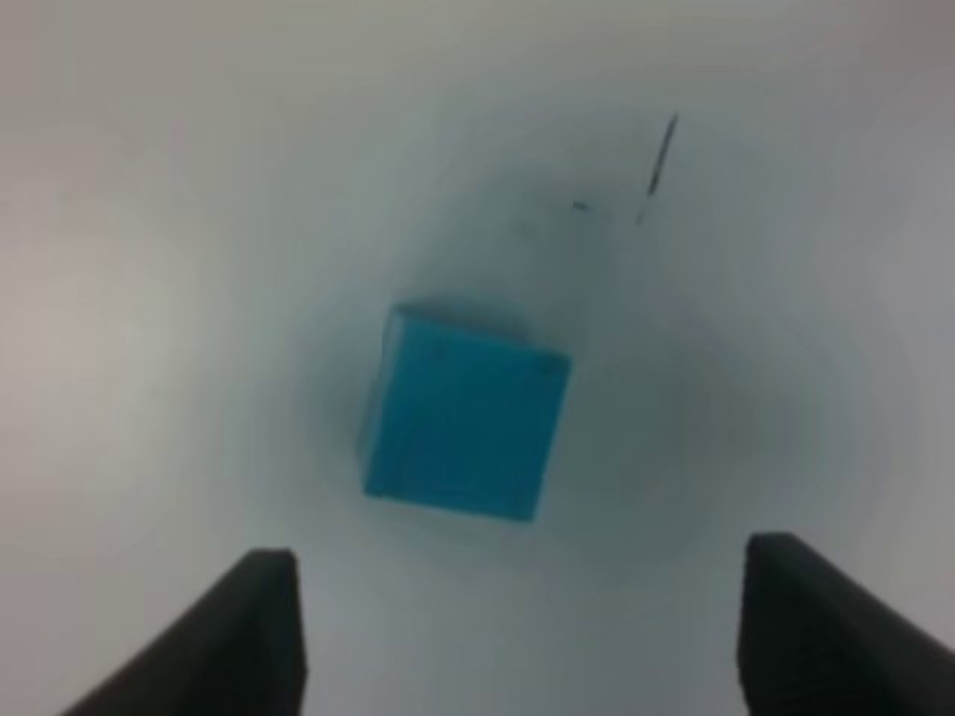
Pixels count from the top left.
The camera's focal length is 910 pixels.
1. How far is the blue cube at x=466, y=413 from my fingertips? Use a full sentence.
The gap between the jaw tips and the blue cube at x=466, y=413 is about 3.1in.
